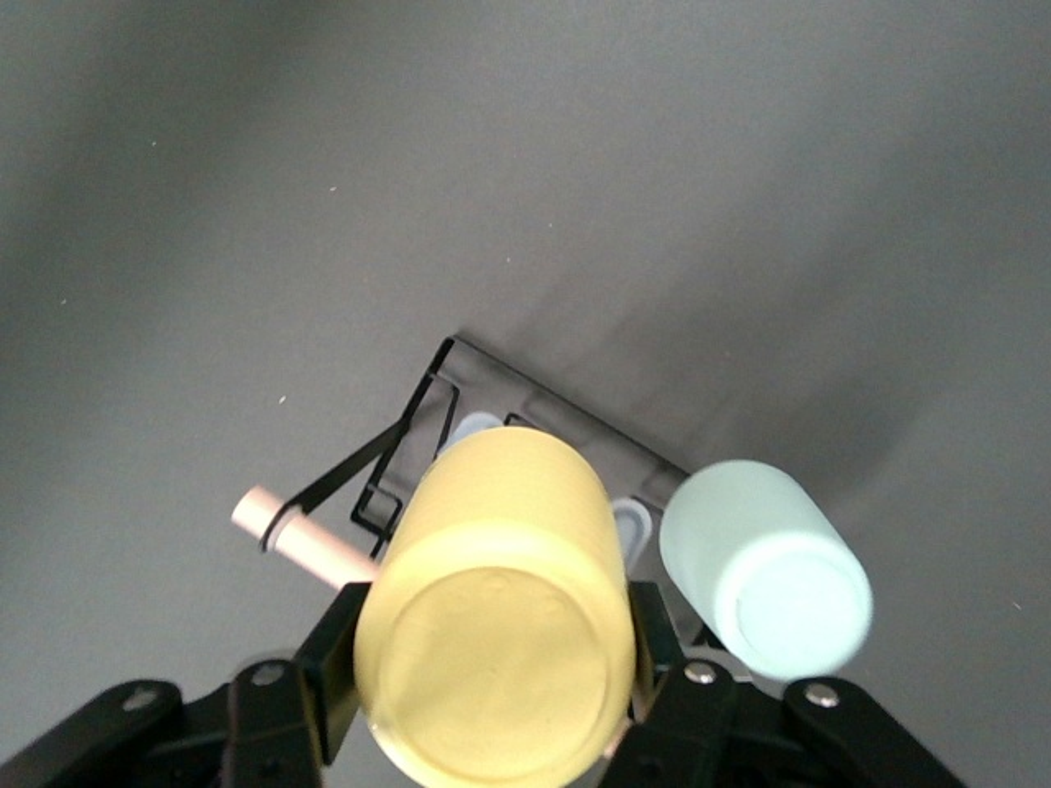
> Planning a pinch grasp: is the light blue cup at <752, 554> narrower than the 0.1 metres finger gap? Yes or no?
Yes
> How long is the light blue cup at <752, 554> in meters?
Around 0.100 metres
> Need the closer of the yellow cup at <495, 644> and the light blue cup at <752, 554> to the camera.
The yellow cup
